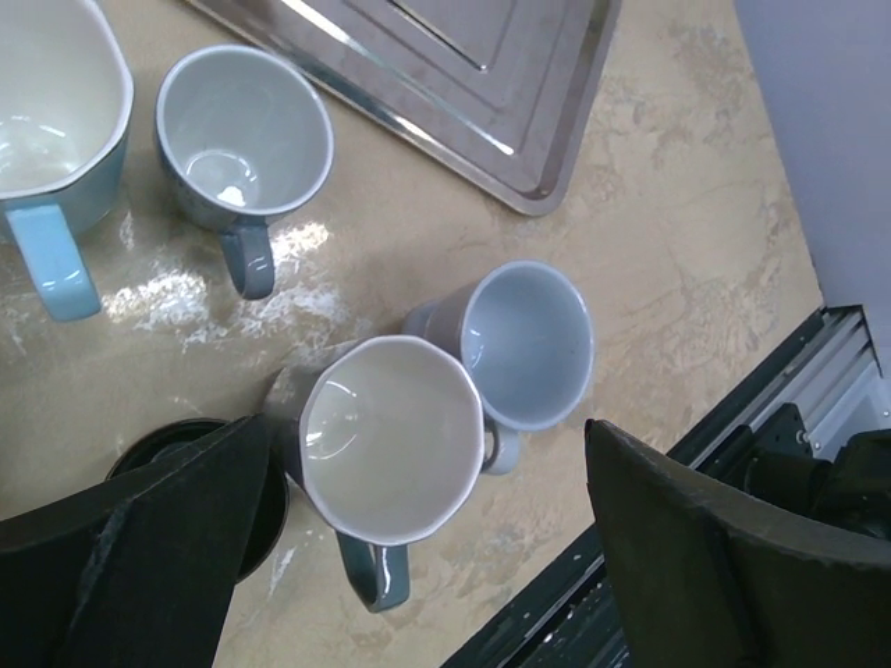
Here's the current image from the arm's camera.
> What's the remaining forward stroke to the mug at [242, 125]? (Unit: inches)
6.9 in
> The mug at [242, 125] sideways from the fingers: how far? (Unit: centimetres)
left: 9.5 cm
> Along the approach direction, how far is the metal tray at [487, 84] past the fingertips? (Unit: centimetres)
31.2 cm
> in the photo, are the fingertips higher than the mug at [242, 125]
no
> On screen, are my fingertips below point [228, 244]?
yes
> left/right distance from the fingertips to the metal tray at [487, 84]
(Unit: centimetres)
right: 3.4 cm
